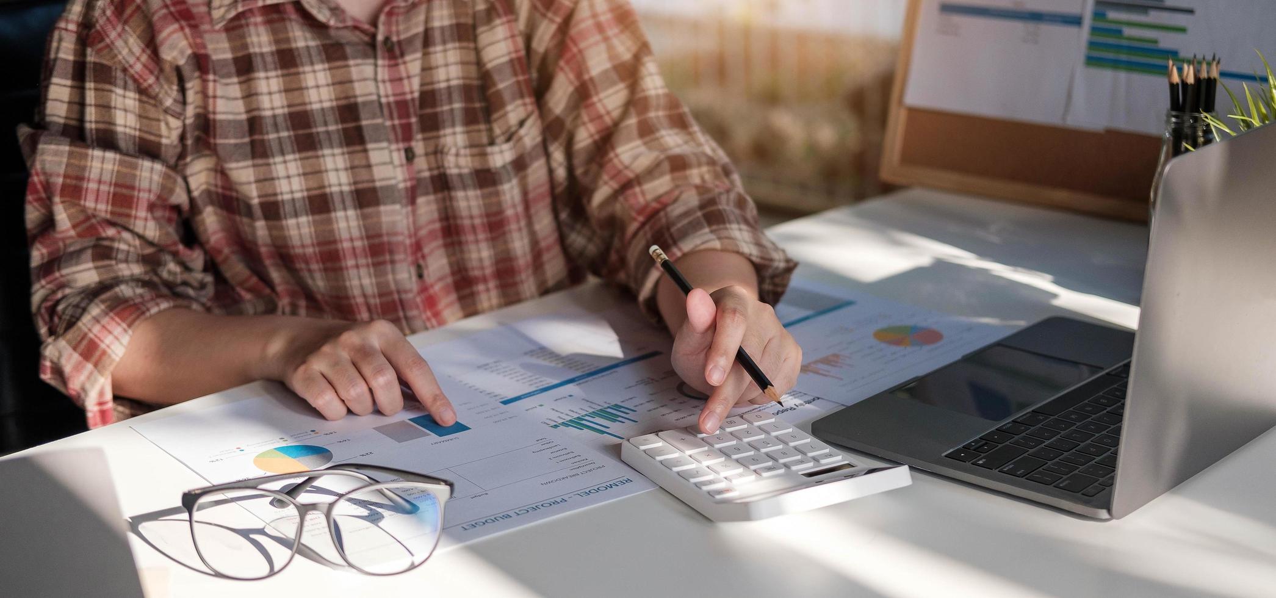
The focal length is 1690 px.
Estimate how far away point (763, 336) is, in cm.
104.1
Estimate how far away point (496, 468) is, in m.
0.95
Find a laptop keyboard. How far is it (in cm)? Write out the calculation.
Pixel: (1059, 439)
Endpoints: (949, 458), (1124, 412)
Size in pixels = √((1124 − 949)² + (458 − 412)²) = 181 px
True size ≈ 10.3 cm
Distance = focal length × true size / size in pixels = 1690 × 10.3 / 181 = 96.2 cm
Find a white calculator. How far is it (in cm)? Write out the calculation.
Pixel: (755, 468)
Endpoints: (620, 456), (911, 481)
Size in pixels = √((911 − 620)² + (481 − 456)²) = 292 px
True size ≈ 16.0 cm
Distance = focal length × true size / size in pixels = 1690 × 16.0 / 292 = 92.6 cm
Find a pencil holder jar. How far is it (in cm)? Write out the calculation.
Pixel: (1178, 144)
Endpoints: (1147, 219), (1196, 112)
Size in pixels = √((1196 − 1147)² + (219 − 112)²) = 118 px
True size ≈ 8.4 cm
Distance = focal length × true size / size in pixels = 1690 × 8.4 / 118 = 120.3 cm
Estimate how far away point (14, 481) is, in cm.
95.3
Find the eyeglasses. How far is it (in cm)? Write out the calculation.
Pixel: (329, 493)
Endpoints: (191, 527), (442, 511)
Size in pixels = √((442 − 191)² + (527 − 511)²) = 252 px
True size ≈ 13.1 cm
Distance = focal length × true size / size in pixels = 1690 × 13.1 / 252 = 87.9 cm
